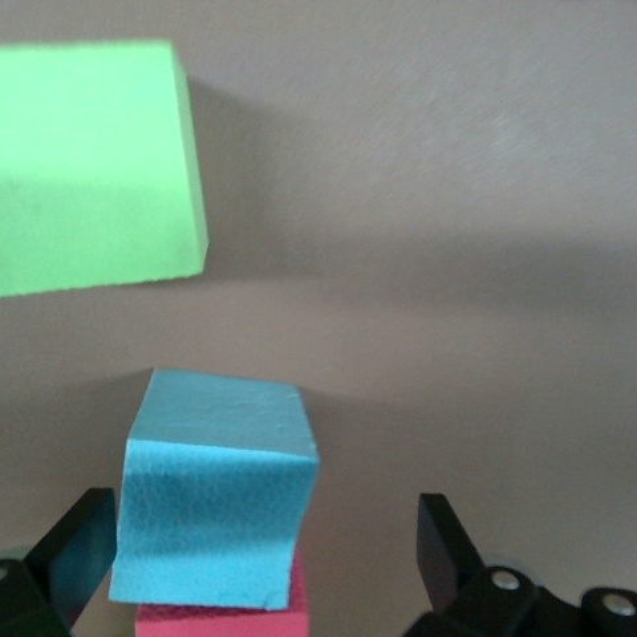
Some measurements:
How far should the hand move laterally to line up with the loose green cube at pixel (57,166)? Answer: 49 mm left, more or less.
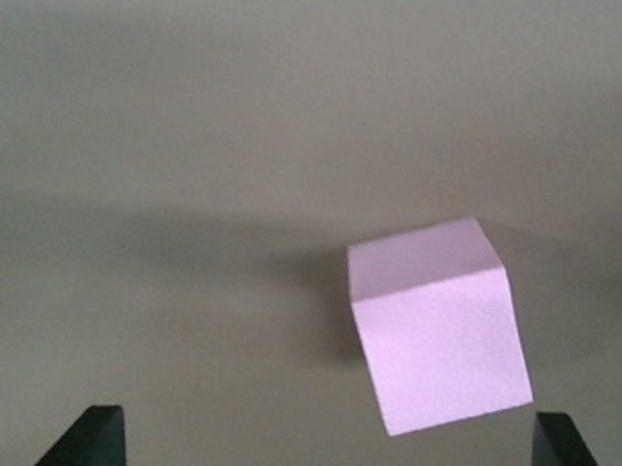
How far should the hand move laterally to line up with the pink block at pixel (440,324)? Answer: 35 mm right, more or less.
